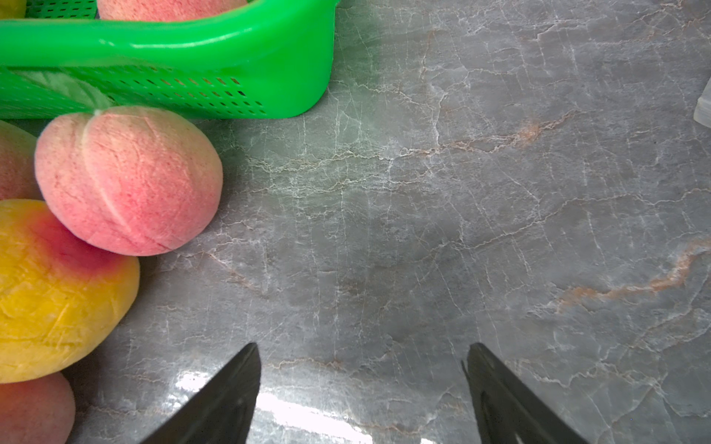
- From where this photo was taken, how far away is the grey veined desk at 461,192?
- 16.5 cm.
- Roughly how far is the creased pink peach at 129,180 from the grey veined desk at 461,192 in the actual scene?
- 17.8 cm.
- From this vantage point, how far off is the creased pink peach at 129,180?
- 11.0 cm.
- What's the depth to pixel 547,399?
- 13.8 cm.
